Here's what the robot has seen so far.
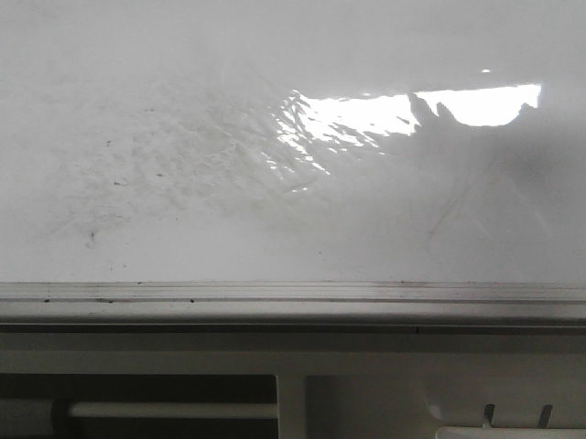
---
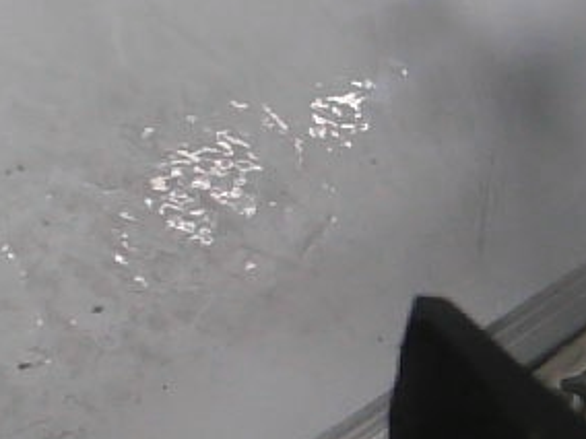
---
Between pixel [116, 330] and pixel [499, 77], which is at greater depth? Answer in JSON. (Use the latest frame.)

{"answer": "pixel [499, 77]"}

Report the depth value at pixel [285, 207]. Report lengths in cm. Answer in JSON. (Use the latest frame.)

{"answer_cm": 32.7}

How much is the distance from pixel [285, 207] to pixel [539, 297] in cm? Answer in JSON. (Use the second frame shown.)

{"answer_cm": 12.3}

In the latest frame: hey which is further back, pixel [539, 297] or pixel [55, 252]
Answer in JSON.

{"answer": "pixel [539, 297]"}

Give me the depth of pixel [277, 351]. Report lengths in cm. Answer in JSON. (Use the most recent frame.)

{"answer_cm": 31.8}

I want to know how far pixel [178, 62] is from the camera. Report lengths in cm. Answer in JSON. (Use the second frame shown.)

{"answer_cm": 30.5}

